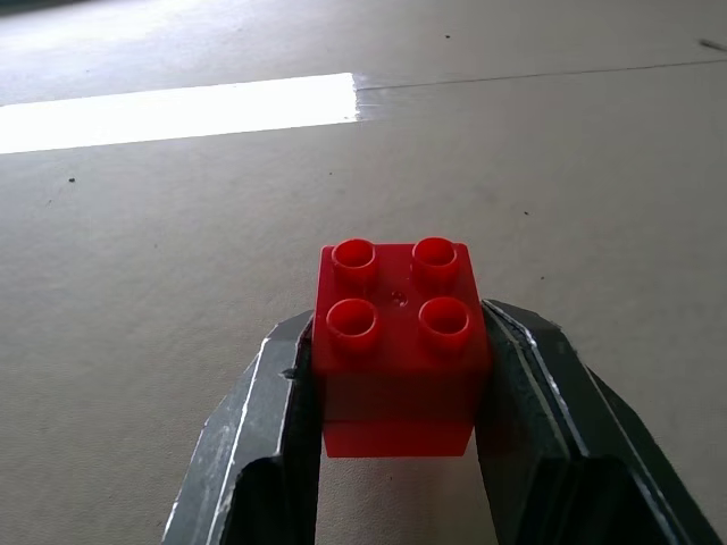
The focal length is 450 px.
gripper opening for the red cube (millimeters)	30
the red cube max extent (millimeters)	43
